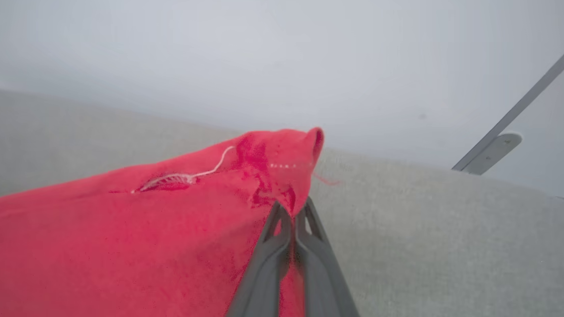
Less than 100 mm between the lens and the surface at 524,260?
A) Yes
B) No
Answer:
B
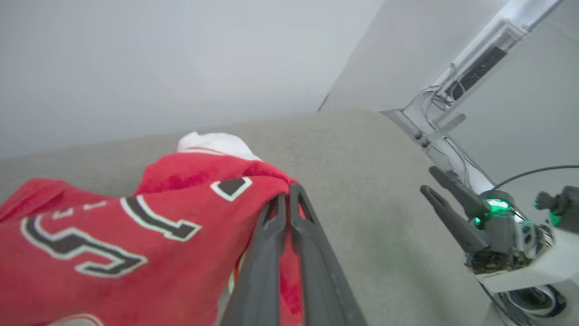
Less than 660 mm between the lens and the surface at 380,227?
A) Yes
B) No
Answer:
A
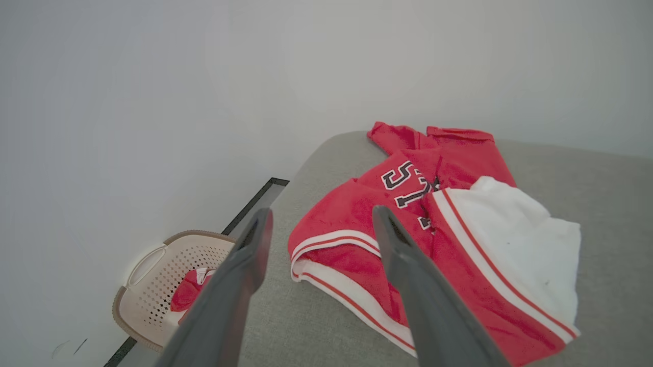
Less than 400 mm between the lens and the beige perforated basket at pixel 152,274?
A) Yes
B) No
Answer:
B
